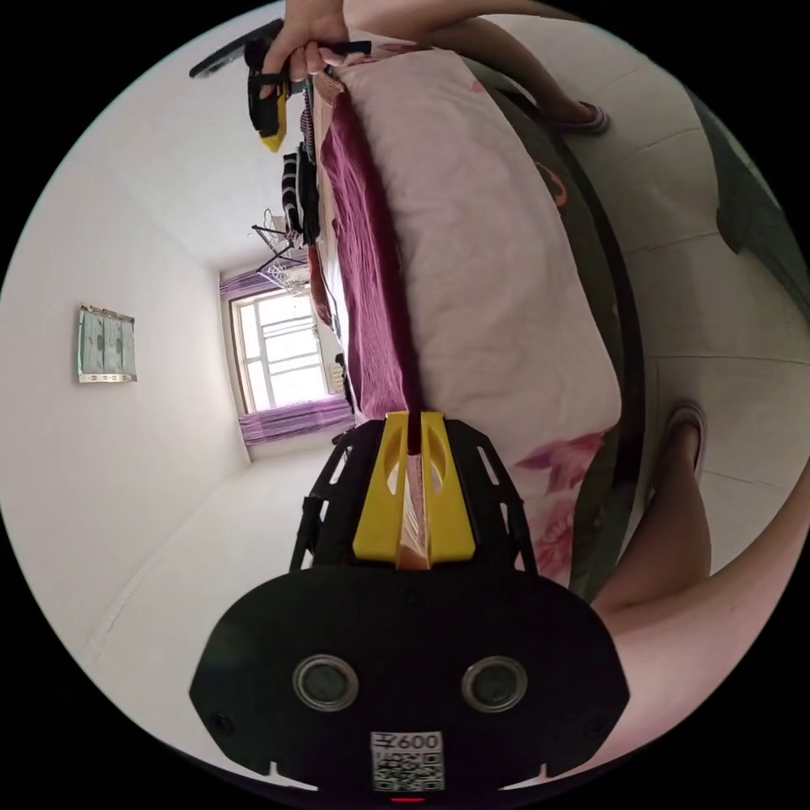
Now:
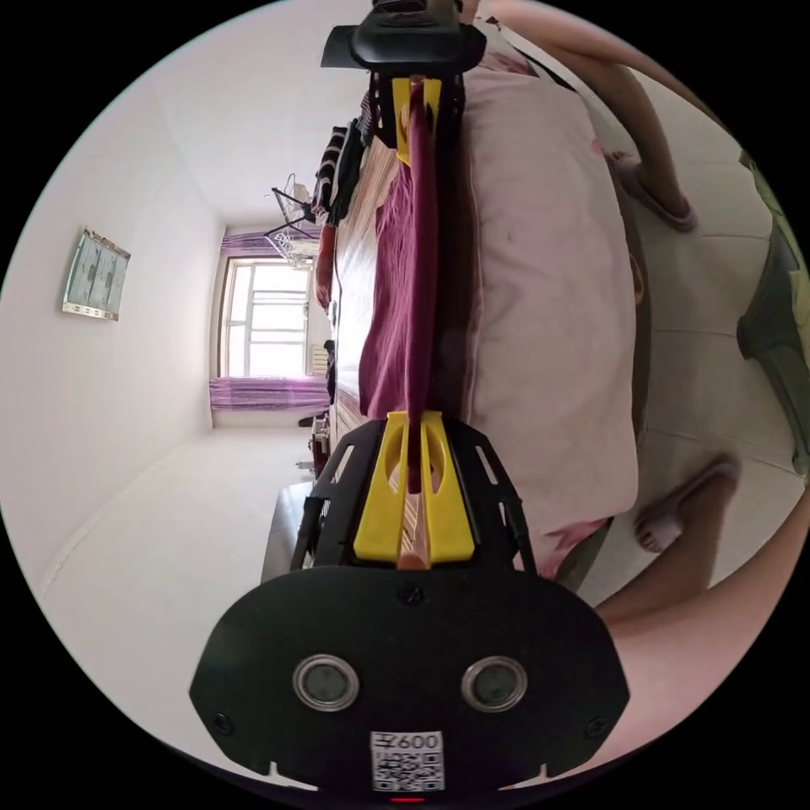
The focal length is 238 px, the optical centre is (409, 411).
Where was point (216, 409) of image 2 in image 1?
[251, 444]
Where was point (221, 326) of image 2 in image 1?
[238, 365]
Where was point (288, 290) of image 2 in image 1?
[295, 318]
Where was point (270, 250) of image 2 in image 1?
[267, 284]
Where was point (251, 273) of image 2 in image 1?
[254, 310]
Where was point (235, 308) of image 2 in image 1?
[248, 346]
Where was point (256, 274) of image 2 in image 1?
[260, 310]
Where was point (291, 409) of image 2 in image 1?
[323, 429]
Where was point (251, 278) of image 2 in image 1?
[256, 314]
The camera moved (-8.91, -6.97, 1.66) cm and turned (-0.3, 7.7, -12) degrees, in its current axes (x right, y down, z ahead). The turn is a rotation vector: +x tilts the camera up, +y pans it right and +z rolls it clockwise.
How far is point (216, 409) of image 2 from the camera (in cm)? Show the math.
Match in image 1: (251, 444)
Lens distortion: too large to triangulate
Estimated depth ≈ 422.3 cm
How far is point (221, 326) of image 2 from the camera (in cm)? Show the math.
Match in image 1: (238, 365)
Lens distortion: too large to triangulate
Estimated depth ≈ 398.1 cm
